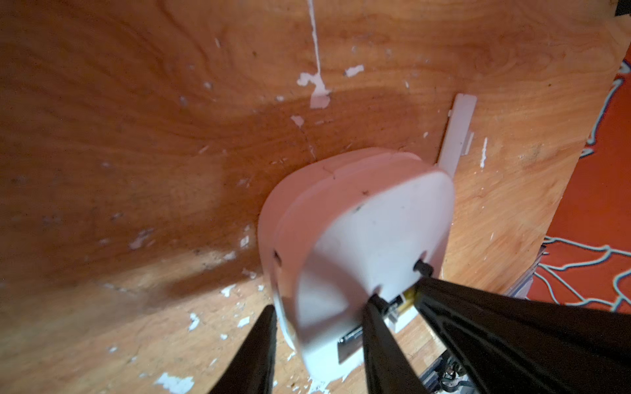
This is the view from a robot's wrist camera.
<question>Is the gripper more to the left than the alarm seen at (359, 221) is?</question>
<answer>yes</answer>
